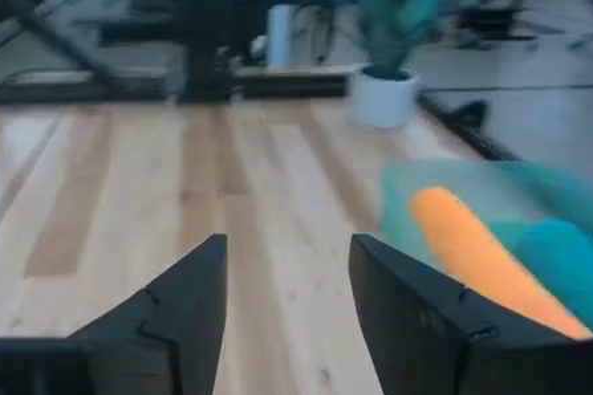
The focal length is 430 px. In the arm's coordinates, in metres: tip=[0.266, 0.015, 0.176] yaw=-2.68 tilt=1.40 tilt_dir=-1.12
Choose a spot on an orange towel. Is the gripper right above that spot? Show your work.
Orange towel: pixel (466, 247)
Where the gripper would land: below the picture
Error right in the picture ~ 0.179 m
Error up in the picture ~ 0.194 m
Picture right, in the arm's axes = (cos(yaw), sin(yaw)) = (cos(-2.68), sin(-2.68)) = (-0.895, -0.445)
Picture up, in the arm's axes = (-sin(yaw), cos(yaw)) = (0.445, -0.895)
Move = error right * picture right + error up * picture up = 0.179 * (-0.895, -0.445) + 0.194 * (0.445, -0.895) = (-0.074, -0.253) m
Target = tip + move = (0.266, 0.015) + (-0.074, -0.253) = (0.192, -0.238) m
Distance to move = sqrt((-0.074)**2 + (-0.253)**2) = 0.264 m
Lined up (within 0.02 m)? 0.264 >= 0.02, so no
